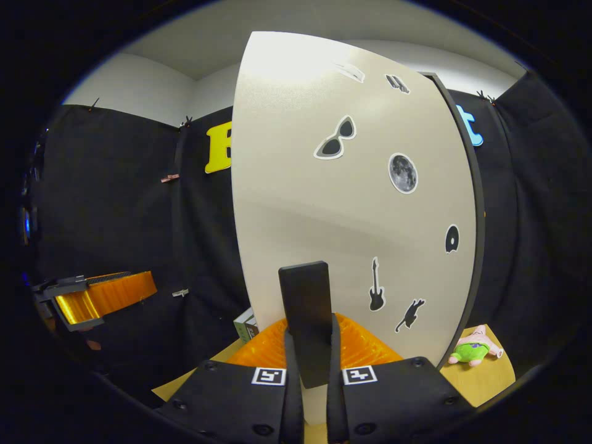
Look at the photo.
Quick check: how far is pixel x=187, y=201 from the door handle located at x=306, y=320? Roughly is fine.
Around 0.68 metres

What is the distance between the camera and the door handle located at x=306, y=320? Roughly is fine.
Around 0.12 metres

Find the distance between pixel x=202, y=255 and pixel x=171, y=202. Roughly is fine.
Around 0.25 metres

